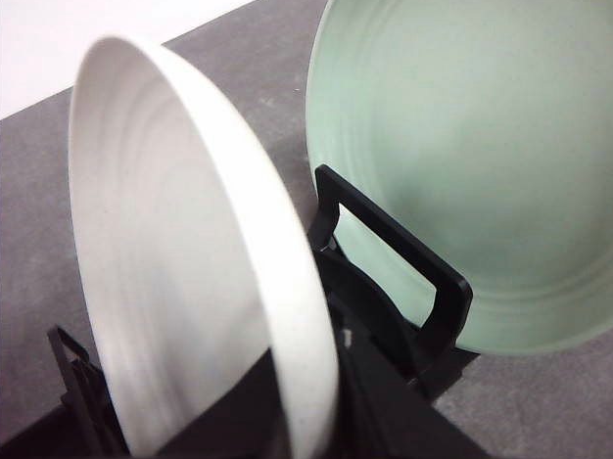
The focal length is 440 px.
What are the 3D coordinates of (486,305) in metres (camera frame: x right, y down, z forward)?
(0.087, 0.037, 0.214)

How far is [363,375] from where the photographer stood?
0.300 feet

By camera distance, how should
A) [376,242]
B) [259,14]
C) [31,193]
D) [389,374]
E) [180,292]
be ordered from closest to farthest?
1. [389,374]
2. [180,292]
3. [376,242]
4. [31,193]
5. [259,14]

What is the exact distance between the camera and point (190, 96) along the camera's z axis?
0.304 feet

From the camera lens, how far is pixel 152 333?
23.3cm

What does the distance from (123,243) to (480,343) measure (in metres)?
0.18

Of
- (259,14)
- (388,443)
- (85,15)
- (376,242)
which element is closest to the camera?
(388,443)

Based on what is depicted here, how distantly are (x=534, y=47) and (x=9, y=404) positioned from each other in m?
0.34

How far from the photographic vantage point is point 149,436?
0.21 meters

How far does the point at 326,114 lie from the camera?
270mm

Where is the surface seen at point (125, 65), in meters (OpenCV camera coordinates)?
(-0.061, -0.056, 0.154)

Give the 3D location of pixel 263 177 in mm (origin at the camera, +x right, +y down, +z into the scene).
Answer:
(-9, -10, 90)

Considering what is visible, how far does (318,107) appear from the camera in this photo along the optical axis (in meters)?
0.27

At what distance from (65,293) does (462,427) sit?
265mm

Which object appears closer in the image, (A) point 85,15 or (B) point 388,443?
(B) point 388,443

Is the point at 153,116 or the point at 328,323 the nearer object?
the point at 328,323

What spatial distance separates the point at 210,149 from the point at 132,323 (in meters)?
0.18

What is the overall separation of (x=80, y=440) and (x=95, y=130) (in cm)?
16.2

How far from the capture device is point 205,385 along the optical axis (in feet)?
0.63

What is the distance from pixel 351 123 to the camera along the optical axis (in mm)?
266

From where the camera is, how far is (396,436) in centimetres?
7.3

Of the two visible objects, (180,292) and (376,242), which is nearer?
(180,292)

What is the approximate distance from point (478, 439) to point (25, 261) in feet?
1.06
